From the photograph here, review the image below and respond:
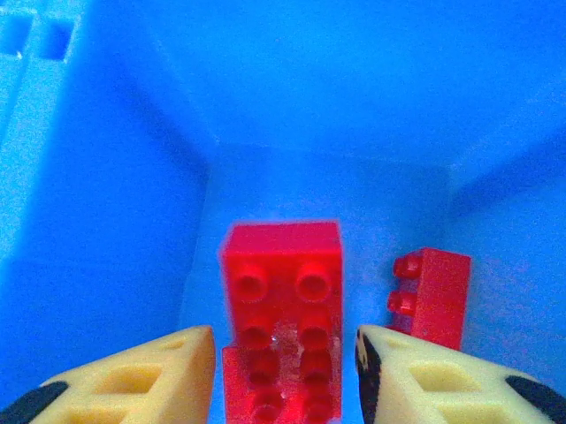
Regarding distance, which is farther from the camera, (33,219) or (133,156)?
(133,156)

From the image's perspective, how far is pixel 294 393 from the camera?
0.094 m

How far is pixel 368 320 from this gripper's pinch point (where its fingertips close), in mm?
87

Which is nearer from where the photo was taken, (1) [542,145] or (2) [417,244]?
(1) [542,145]

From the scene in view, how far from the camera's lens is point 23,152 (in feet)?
0.253

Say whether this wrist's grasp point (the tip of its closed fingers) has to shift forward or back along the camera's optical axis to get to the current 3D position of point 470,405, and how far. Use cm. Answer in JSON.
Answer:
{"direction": "back", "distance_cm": 3.6}

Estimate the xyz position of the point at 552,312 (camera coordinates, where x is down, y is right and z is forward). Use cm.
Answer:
(2.9, 8.0, 10.1)

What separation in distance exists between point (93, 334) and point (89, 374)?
4.1 cm

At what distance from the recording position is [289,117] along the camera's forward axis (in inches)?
6.04

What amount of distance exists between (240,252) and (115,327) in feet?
0.201

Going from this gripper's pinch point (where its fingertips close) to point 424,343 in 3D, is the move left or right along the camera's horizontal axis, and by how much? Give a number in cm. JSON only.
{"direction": "right", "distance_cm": 3.2}

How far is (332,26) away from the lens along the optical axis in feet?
0.329

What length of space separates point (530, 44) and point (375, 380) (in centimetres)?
10.1

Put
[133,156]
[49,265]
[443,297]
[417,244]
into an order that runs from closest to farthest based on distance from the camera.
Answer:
1. [49,265]
2. [133,156]
3. [443,297]
4. [417,244]

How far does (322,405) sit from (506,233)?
0.092 m

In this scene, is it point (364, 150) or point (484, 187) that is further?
point (364, 150)

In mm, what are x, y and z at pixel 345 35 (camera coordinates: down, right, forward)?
(-53, 20, 103)

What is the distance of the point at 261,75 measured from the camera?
127mm

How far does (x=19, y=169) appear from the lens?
0.076 meters

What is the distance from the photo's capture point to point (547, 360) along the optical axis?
0.329 ft

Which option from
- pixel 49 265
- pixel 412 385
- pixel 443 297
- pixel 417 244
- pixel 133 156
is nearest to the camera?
pixel 412 385

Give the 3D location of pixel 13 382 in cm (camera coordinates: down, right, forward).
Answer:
(3.7, -5.8, 7.6)

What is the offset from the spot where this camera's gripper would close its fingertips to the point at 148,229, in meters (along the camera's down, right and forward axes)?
(-0.029, -0.049, 0.034)

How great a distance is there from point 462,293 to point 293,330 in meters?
0.087

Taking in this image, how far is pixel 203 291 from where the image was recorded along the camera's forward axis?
175mm

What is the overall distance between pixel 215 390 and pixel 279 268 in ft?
0.375

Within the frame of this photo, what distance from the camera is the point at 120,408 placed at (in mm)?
57
